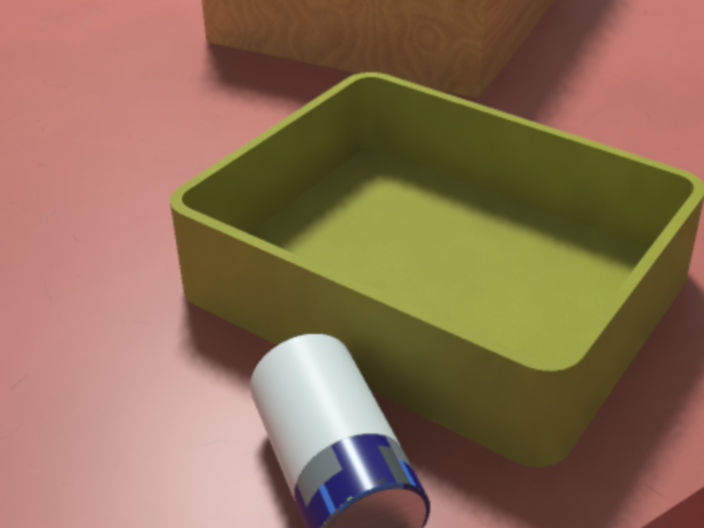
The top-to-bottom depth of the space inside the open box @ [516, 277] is 29 mm.
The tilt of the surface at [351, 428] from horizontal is 7°.
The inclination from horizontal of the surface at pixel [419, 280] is 0°.
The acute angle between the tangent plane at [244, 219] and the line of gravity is 0°.
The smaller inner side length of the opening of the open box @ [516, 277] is 92 mm.
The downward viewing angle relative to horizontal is 38°.
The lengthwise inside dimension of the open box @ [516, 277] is 118 mm.
